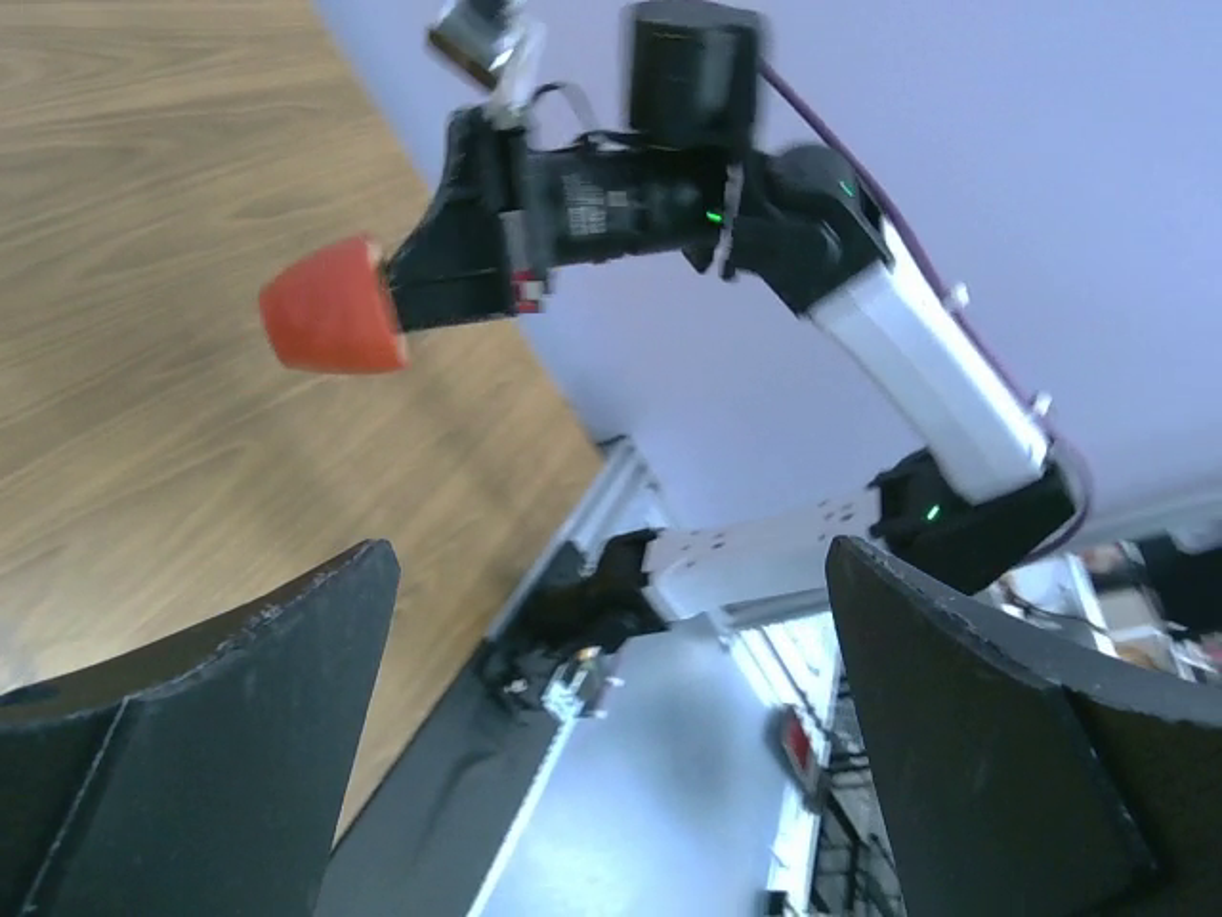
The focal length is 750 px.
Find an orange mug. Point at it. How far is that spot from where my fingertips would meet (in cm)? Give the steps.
Where the fingertips would meet: at (608, 553), depth ~ 14.9 cm
Orange mug: at (335, 306), depth ~ 35.8 cm
Ahead = object depth - fingertip depth = 35.8 - 14.9 = 20.9 cm
Right of the fingertips ~ -13.4 cm
Down from the fingertips ~ -9.4 cm
Total distance = sqrt(ahead**2 + right**2 + down**2) = sqrt(20.9**2 + (-13.4)**2 + (-9.4)**2) = 26.5 cm
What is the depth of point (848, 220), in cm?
36.9
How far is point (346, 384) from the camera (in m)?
0.629
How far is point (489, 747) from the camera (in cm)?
62.1
